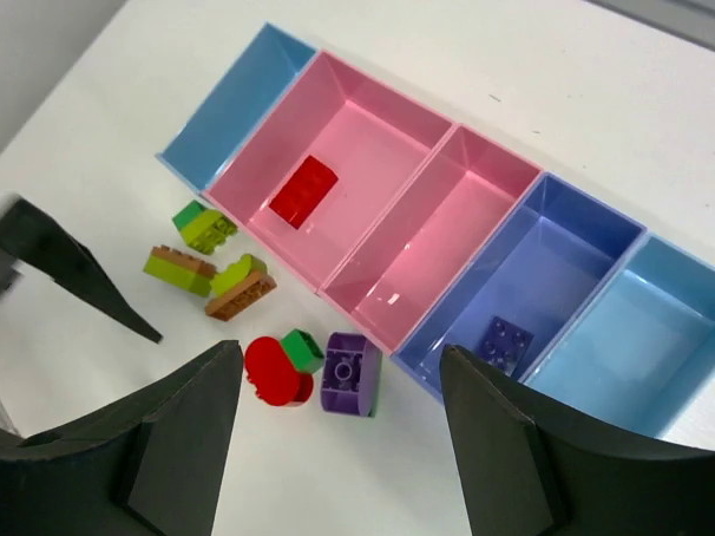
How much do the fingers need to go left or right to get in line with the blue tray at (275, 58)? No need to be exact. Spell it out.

Left: six centimetres

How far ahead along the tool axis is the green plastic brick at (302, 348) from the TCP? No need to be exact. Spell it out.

Thirteen centimetres

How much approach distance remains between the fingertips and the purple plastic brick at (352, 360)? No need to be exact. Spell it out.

Eleven centimetres

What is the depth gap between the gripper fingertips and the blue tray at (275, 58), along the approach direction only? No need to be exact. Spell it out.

Forty centimetres

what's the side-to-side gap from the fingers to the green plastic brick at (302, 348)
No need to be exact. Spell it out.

Left: three centimetres

